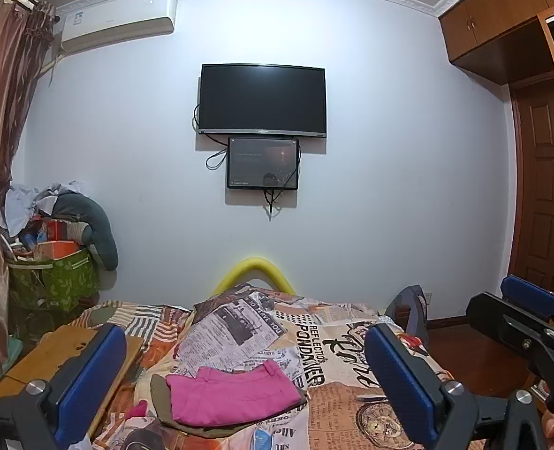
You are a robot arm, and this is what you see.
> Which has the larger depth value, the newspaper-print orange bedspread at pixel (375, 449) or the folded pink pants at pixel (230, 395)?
The folded pink pants.
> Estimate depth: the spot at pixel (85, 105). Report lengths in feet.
4.9 ft.
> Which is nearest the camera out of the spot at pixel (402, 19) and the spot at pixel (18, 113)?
The spot at pixel (18, 113).
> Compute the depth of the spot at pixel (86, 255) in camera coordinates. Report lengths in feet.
4.7 ft.
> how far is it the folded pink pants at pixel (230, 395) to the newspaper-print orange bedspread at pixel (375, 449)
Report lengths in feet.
1.0 ft.
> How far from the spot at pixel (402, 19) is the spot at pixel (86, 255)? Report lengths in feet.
9.0 ft.
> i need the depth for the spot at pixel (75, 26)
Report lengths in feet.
4.2 ft.
